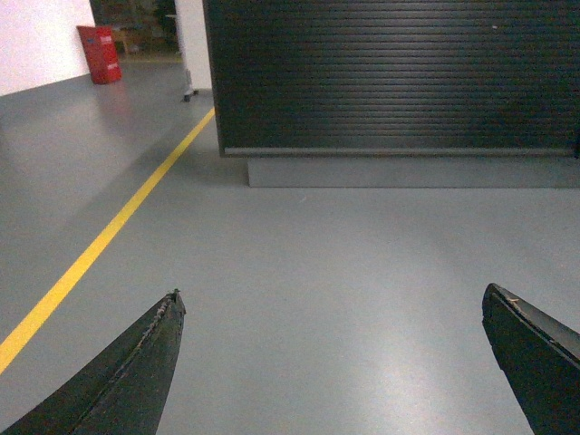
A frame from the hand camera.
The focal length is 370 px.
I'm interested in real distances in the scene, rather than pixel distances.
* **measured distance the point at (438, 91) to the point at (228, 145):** 760 mm.
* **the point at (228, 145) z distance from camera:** 1351 mm.
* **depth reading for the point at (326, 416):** 671 mm.
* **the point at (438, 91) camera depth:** 1241 mm.
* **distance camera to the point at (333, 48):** 1193 mm.
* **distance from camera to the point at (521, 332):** 83 mm.
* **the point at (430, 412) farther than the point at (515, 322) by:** 583 mm.
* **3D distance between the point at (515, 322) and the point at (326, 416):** 674 mm.
